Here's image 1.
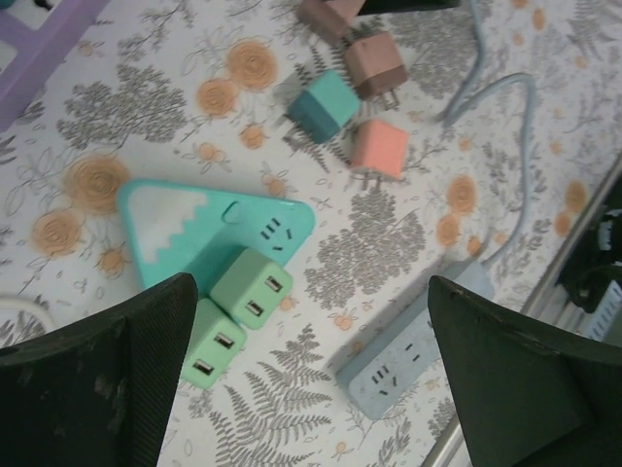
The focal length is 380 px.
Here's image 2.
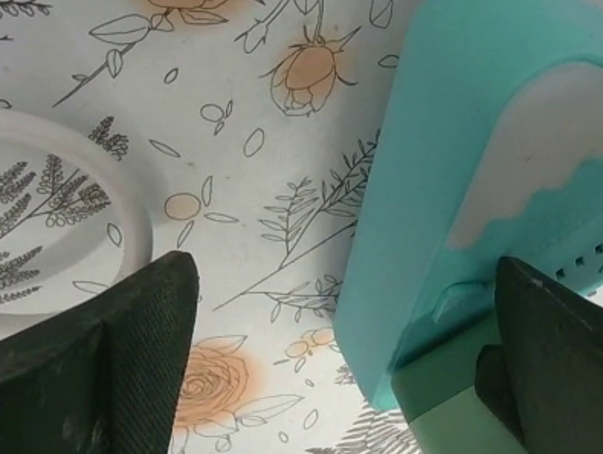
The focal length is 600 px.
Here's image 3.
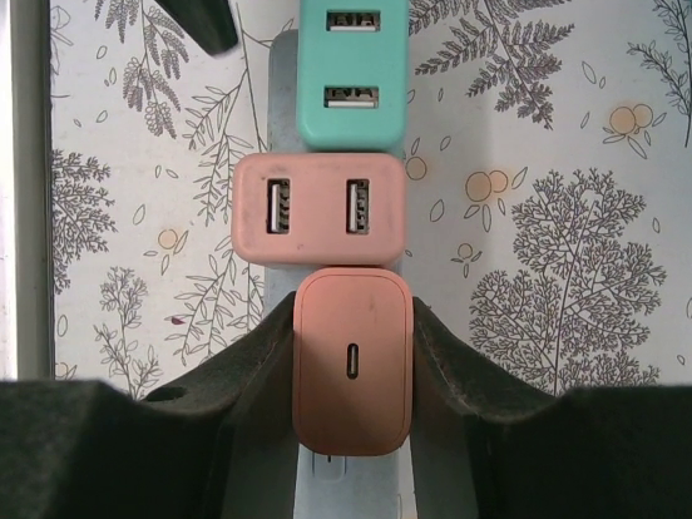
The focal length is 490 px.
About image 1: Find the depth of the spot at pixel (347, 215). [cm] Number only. 33.7
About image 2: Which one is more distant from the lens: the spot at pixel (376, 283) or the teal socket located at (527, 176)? spot at pixel (376, 283)
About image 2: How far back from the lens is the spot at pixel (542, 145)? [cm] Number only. 10.7
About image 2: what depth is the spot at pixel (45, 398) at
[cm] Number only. 8.0
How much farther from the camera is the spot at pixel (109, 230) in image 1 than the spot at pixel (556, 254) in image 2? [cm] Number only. 11.8
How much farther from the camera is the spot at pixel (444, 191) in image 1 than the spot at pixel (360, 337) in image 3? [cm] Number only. 26.7
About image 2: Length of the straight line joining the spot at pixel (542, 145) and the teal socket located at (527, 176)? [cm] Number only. 0.8
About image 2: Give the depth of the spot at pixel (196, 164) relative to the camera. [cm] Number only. 15.2
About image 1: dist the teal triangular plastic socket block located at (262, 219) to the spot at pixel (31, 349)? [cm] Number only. 19.8
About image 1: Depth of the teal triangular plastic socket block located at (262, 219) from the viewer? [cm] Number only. 26.9
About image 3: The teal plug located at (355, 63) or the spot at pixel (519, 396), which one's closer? spot at pixel (519, 396)
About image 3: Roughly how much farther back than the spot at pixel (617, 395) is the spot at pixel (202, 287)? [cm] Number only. 15.3
